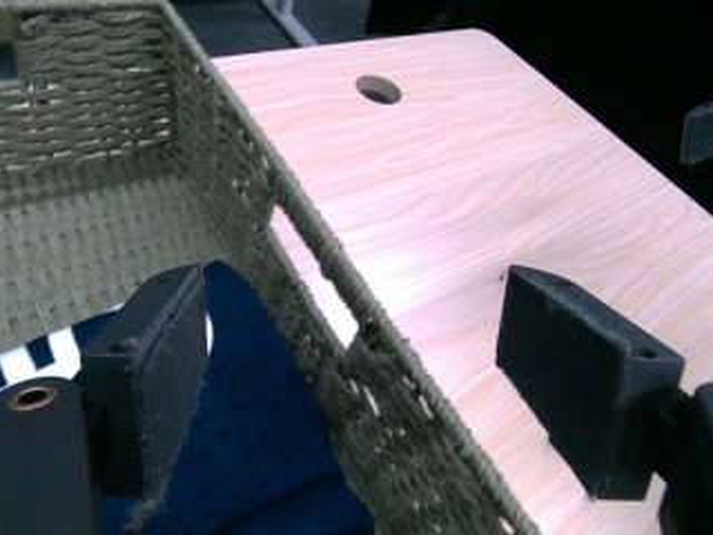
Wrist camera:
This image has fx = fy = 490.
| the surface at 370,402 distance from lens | 8.6 in. |
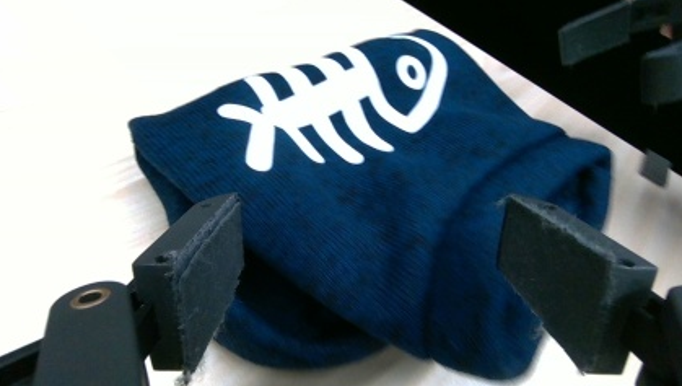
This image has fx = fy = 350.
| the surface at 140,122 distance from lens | 5.8 in. |
